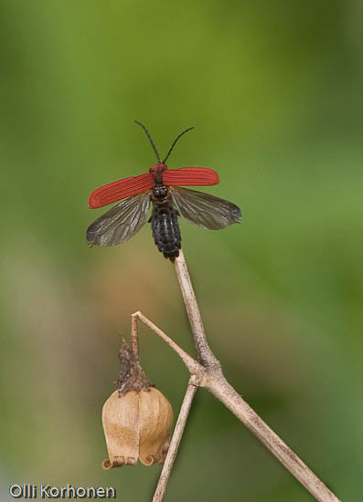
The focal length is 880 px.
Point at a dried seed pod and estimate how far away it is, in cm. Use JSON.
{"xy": [135, 418], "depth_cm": 9.1}
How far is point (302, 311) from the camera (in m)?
0.111
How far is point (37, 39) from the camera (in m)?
0.118
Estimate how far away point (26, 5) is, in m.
0.118
